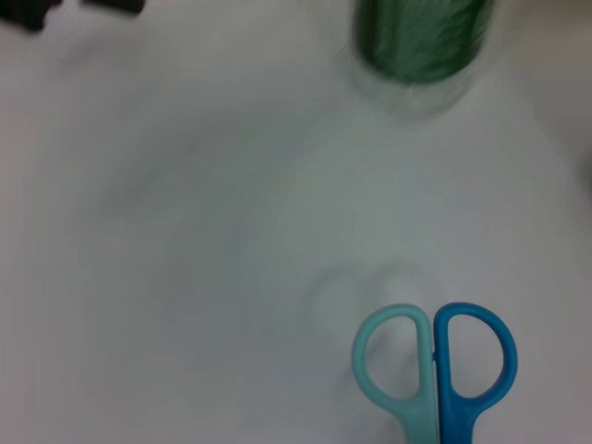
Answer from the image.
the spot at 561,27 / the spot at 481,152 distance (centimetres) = 7.6
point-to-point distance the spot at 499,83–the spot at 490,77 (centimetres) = 0.5
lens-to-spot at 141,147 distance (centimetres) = 26.0
